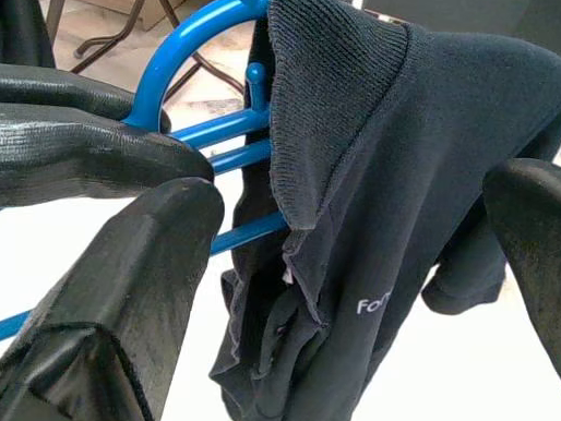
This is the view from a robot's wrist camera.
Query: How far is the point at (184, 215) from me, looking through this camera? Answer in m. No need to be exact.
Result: 0.08 metres or so.
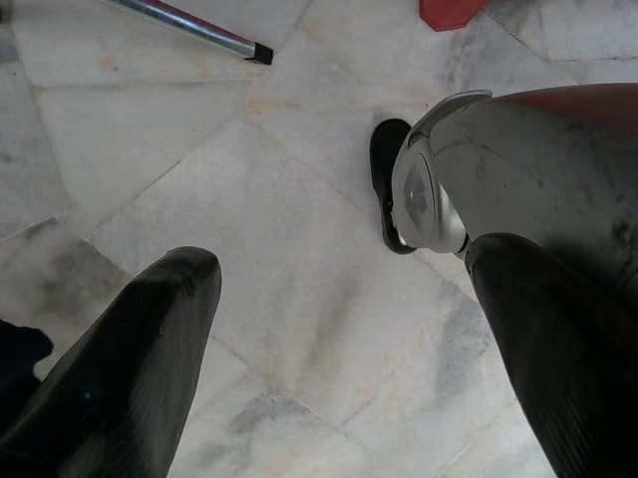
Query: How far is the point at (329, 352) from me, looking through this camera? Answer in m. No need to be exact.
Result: 0.63 metres or so.
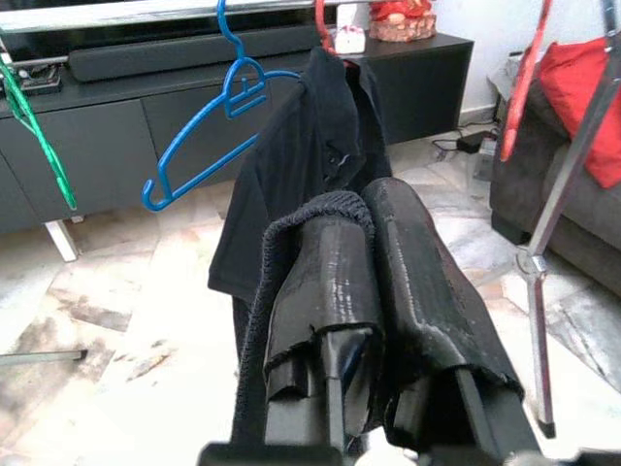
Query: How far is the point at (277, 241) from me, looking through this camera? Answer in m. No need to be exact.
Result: 0.08 metres or so.
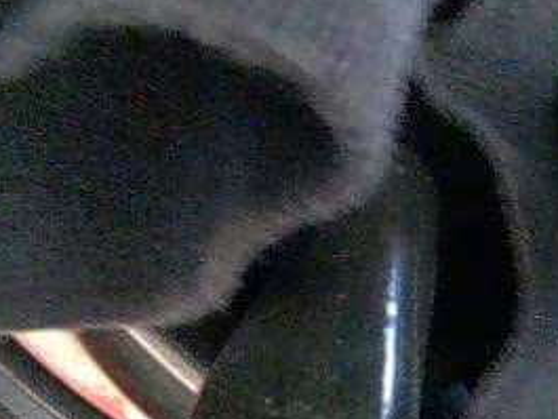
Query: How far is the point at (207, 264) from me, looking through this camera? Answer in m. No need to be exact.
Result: 0.07 metres or so.
